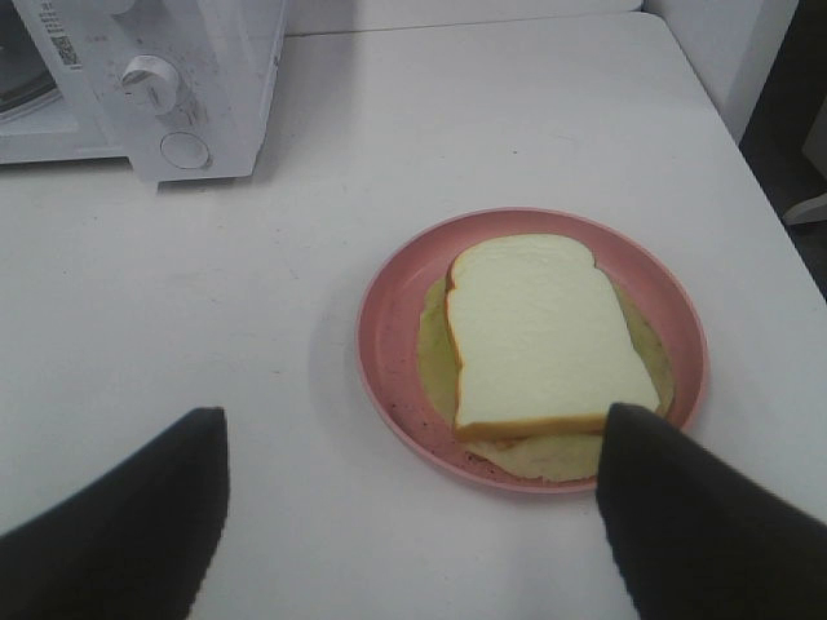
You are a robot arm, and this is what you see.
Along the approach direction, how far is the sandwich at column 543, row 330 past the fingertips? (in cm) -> 23.6 cm.
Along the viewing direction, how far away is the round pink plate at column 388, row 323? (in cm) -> 43.1 cm.
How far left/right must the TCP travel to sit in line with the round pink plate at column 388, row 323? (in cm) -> 1.1 cm left.
